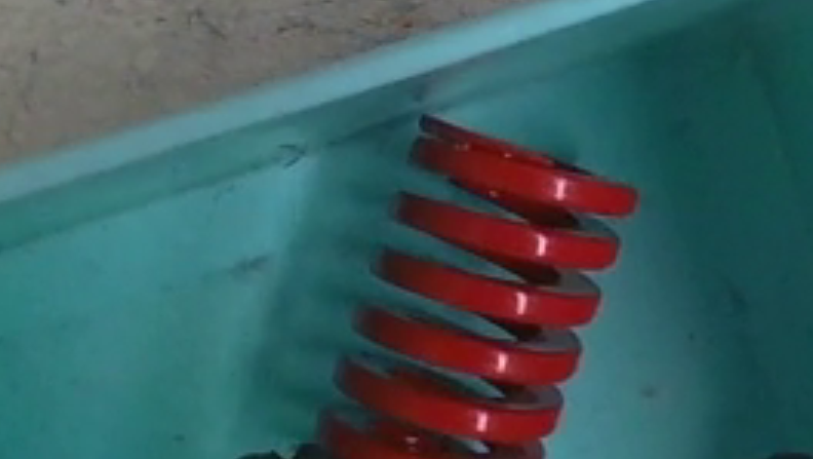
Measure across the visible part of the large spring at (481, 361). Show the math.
Actual size ~ 2.5 cm
Edge pixels: (357, 318), (555, 387)
Size in the image = sqrt((555 - 357)**2 + (387 - 318)**2) = 210 px
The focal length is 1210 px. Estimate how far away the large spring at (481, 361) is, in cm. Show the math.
Distance from the camera = focal length * actual size / size in the image = 1210 * 2.5 / 210 = 14.4 cm
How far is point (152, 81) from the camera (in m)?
0.171
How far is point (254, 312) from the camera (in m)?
0.168
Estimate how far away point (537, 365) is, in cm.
14.4
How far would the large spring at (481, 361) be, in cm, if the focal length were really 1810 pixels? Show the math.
Distance from the camera = focal length * actual size / size in the image = 1810 * 2.5 / 210 = 21.5 cm
